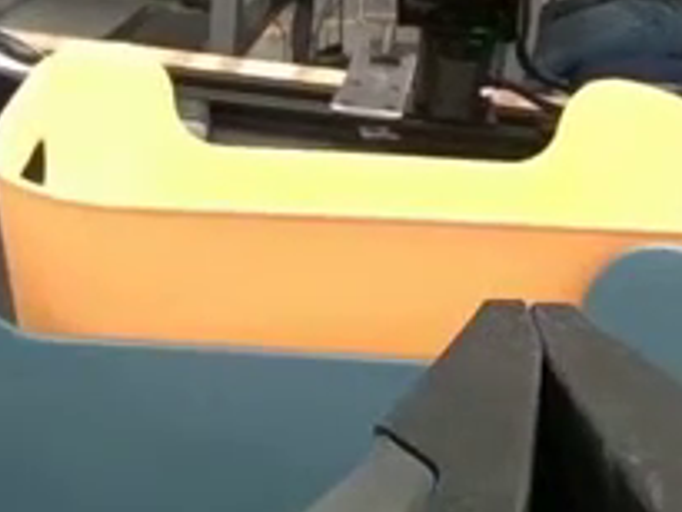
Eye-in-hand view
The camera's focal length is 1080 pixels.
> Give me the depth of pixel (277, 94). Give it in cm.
Approximately 80.9 cm.
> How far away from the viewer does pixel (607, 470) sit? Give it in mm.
75 mm from the camera.
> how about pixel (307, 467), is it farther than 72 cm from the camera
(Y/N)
N
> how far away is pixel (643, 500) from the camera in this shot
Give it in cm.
It's roughly 6.8 cm from the lens.
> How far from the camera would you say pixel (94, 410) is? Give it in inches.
Depth: 13.7 in.
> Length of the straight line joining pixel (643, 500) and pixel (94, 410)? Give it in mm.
roughly 298 mm
